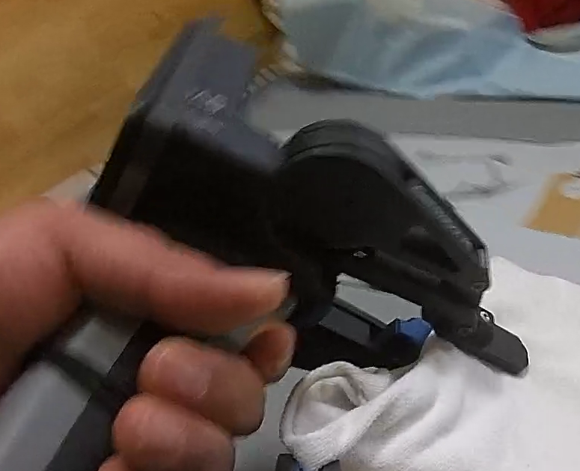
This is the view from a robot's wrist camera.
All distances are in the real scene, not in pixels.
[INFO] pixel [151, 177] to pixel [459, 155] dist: 56.6 centimeters
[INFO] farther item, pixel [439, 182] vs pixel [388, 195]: pixel [439, 182]
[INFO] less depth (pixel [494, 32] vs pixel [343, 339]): pixel [343, 339]
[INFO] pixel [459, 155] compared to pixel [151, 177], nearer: pixel [151, 177]
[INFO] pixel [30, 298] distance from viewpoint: 13.9 centimeters
